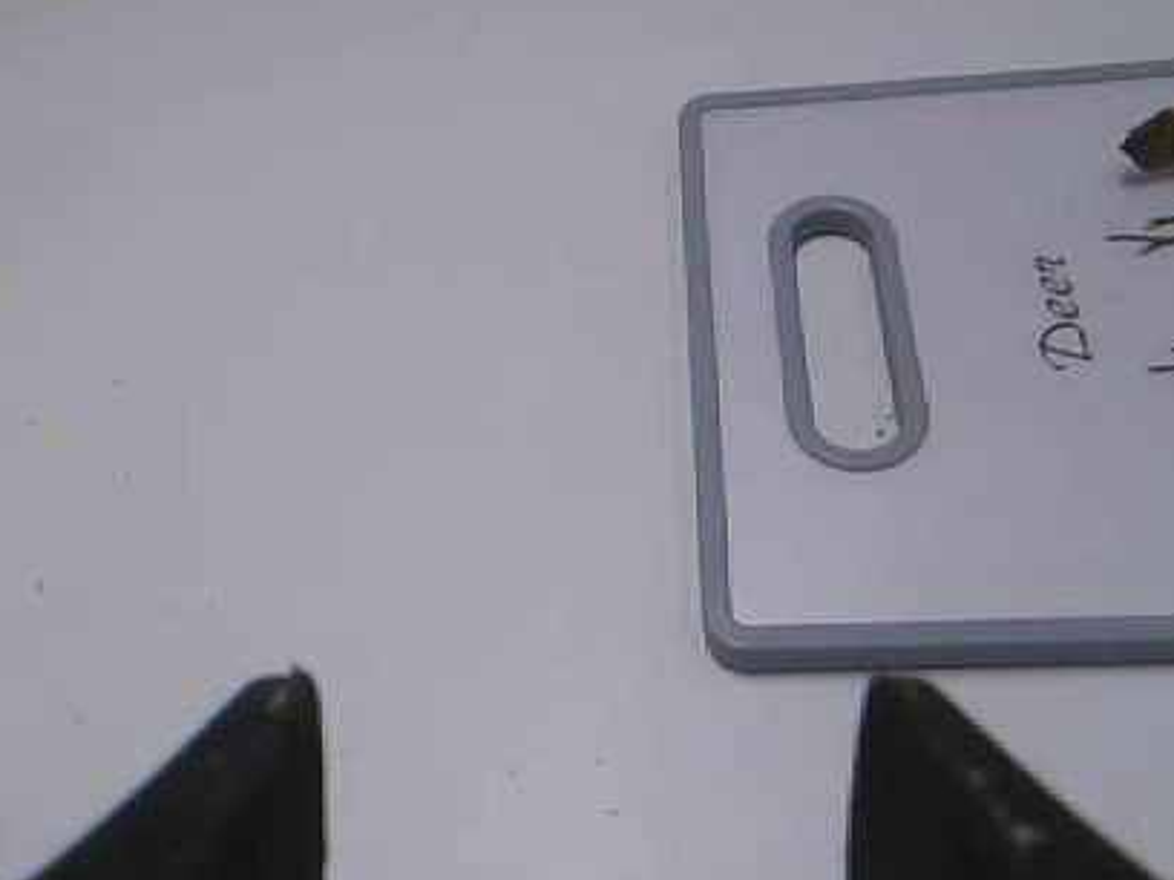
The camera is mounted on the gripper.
Which side edge, left or right, could the grey slot handle reach with the shorter sideways trip?
A: left
B: right
Answer:
B
Poking the grey slot handle so it moves away from the image's vertical centre line: right or left side?
A: right
B: left
Answer:
B
